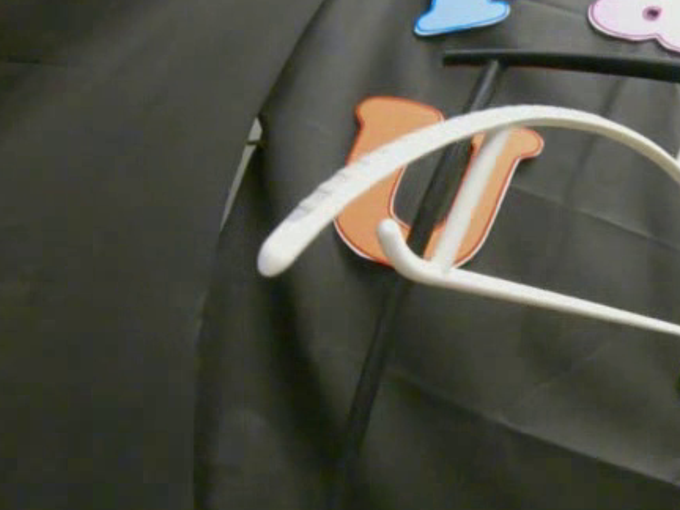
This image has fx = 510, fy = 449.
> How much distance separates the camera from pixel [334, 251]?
Pixel [334, 251] sits about 77.7 cm away.
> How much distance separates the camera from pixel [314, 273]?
Pixel [314, 273] sits about 78.5 cm away.
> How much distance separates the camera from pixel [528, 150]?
Pixel [528, 150] sits about 67.8 cm away.
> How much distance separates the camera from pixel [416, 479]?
Pixel [416, 479] sits about 69.2 cm away.
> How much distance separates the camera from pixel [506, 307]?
Pixel [506, 307] sits about 65.6 cm away.
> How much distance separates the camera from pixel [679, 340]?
Pixel [679, 340] sits about 54.8 cm away.
